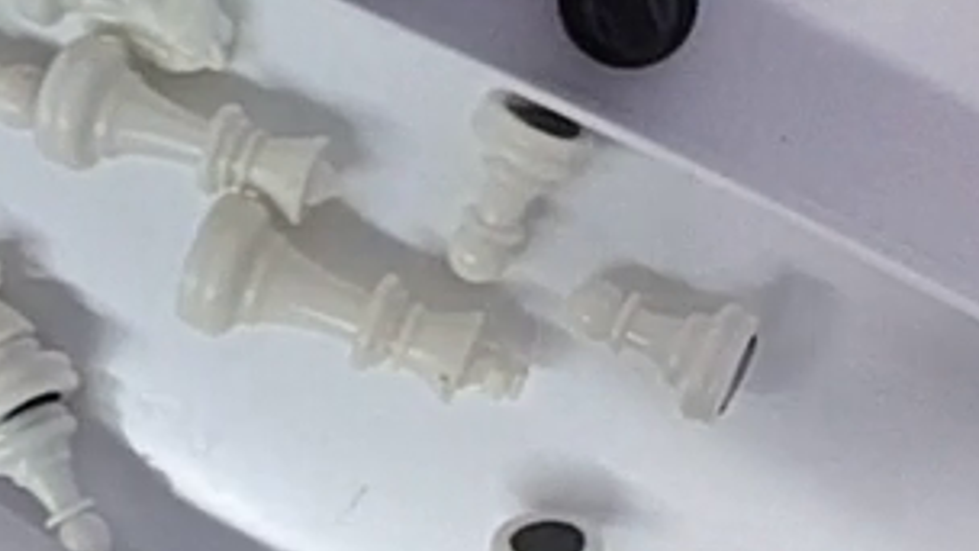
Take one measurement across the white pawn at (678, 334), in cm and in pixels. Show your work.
Actual size: about 2.2 cm
Endpoints: (607, 281), (741, 382)
Size in pixels = sqrt((741 - 607)^2 + (382 - 281)^2) = 168 px
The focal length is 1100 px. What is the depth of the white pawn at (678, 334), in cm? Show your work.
Distance = focal length * actual size / size in pixels = 1100 * 2.2 / 168 = 14.4 cm
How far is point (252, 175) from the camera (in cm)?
14.3
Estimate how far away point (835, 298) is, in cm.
13.5
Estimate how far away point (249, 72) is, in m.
0.151
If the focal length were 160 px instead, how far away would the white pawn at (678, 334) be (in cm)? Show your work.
Distance = focal length * actual size / size in pixels = 160 * 2.2 / 168 = 2.1 cm
